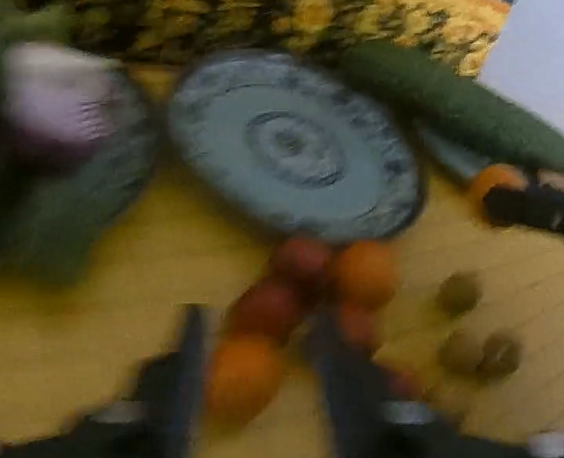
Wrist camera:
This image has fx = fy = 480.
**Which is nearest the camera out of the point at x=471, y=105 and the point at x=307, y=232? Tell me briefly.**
The nearer one is the point at x=307, y=232.

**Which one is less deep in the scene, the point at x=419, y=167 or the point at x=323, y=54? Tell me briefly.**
The point at x=419, y=167.

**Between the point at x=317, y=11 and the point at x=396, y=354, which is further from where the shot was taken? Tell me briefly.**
The point at x=317, y=11 sits farther back.

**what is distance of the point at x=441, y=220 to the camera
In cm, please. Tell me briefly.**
I'd say 32.2 cm.

